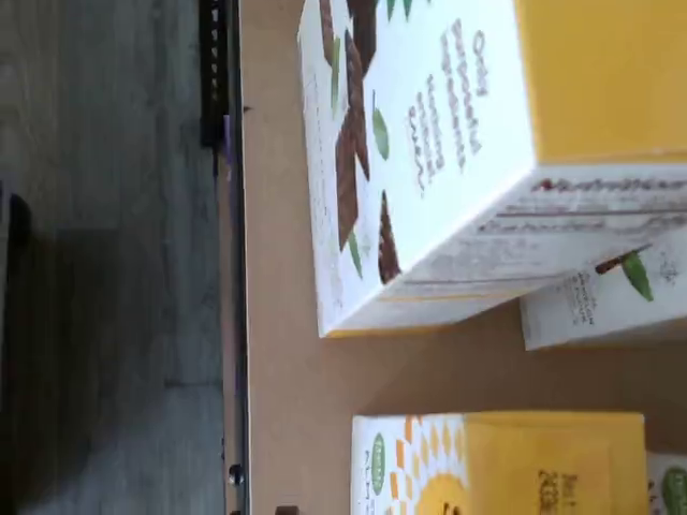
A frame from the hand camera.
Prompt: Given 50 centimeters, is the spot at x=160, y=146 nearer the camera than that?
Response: no

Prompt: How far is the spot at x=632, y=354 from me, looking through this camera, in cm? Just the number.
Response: 30

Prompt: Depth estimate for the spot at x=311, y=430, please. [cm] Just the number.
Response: 27

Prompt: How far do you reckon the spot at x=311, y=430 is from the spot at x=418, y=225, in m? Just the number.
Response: 0.15

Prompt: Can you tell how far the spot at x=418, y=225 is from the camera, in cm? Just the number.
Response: 14

